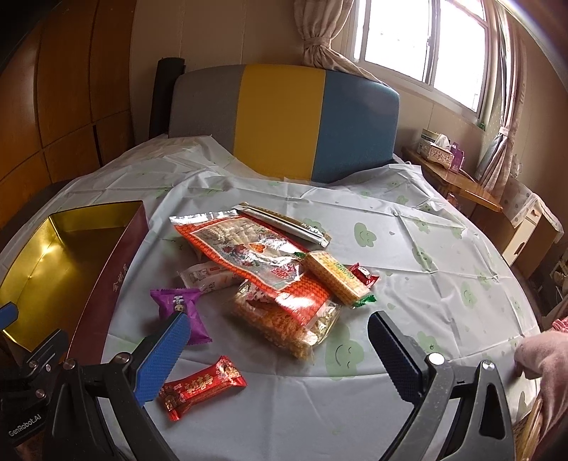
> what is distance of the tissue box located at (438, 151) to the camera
33.3 inches
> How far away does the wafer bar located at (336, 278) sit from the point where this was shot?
9.9 inches
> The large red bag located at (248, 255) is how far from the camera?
10.1 inches
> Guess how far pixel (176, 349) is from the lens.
3.5 inches
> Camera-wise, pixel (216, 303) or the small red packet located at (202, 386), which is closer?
The small red packet located at (202, 386)
